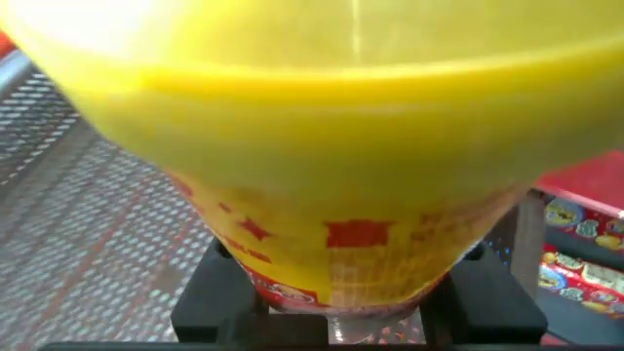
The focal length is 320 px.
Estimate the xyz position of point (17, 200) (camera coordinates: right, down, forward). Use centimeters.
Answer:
(-33.0, 2.4, 35.4)

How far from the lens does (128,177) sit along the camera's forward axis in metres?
0.358

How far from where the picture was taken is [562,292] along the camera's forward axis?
0.508 m

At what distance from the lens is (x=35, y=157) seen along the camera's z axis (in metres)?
0.372

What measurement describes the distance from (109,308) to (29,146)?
226 millimetres

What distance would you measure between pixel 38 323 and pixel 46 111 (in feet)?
0.787

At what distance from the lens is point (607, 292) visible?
446 mm

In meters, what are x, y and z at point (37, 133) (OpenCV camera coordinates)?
(-0.323, -0.055, 0.372)

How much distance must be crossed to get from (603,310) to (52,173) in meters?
0.790

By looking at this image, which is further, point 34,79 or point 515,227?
point 34,79

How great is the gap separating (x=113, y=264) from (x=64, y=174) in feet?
0.462

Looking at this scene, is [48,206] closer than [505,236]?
No

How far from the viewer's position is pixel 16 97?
35.2 centimetres

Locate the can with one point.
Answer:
(341,146)

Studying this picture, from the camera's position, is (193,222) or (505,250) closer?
(505,250)

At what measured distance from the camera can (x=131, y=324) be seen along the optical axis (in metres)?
0.282

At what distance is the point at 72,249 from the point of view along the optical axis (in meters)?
0.321

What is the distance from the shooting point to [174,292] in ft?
0.958
